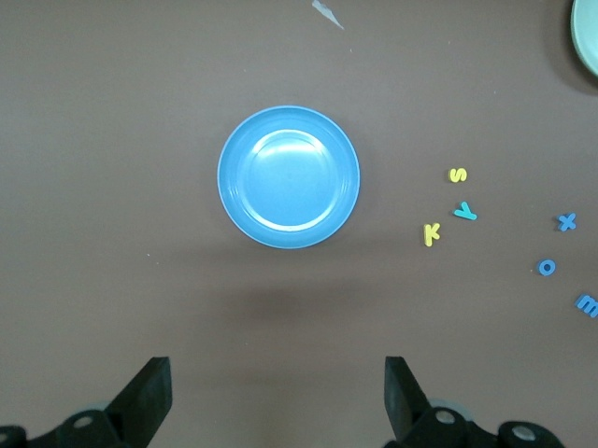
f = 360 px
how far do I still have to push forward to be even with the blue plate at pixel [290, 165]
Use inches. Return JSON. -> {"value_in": 14.4}
